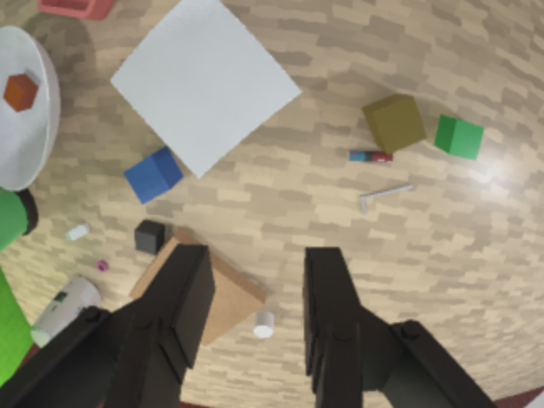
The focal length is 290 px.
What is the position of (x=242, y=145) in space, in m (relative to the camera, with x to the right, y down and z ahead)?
(-0.029, -0.057, 0.272)

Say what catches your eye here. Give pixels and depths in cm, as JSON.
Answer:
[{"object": "hex key", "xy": [378, 193], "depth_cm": 27.7}, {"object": "block", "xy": [395, 123], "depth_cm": 21.3}, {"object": "box", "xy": [202, 81], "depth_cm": 19.2}, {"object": "battery", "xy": [370, 156], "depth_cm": 25.6}, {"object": "cube", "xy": [153, 175], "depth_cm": 25.0}]

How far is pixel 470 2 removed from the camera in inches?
7.31

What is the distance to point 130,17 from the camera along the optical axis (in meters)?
0.221

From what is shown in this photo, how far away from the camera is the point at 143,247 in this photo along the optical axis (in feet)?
0.976

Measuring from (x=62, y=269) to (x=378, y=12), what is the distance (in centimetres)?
53.6

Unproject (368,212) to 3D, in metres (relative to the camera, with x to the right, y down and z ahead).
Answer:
(0.103, 0.008, 0.291)

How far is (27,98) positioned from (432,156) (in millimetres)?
463

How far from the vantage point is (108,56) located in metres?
0.237

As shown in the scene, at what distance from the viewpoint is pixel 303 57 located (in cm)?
23.3

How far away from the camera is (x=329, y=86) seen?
0.242 meters

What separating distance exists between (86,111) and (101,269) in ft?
0.703

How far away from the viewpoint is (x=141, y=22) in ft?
0.733

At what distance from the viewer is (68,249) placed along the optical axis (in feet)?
1.136

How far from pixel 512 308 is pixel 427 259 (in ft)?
0.815
